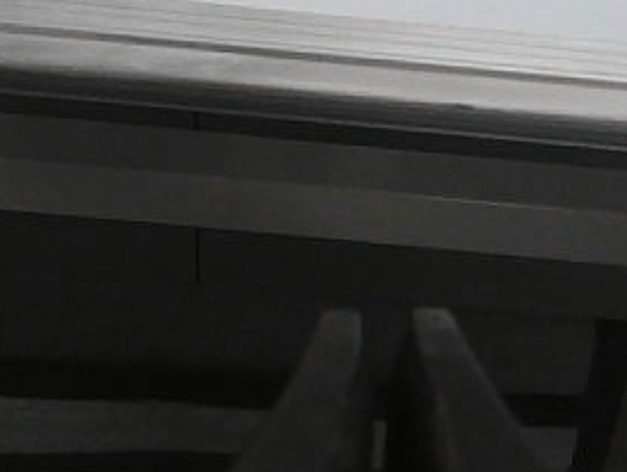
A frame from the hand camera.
Taking depth into account, what's the distance between the point at (518, 238) and the point at (238, 185) (cm)?

Approximately 7.0 cm

Where along the depth axis is the point at (238, 185), counting from the camera (cm)?

Approximately 26.4 cm

Between the point at (60, 14) and the point at (87, 135), what's the distance (cm)?

Approximately 2.8 cm

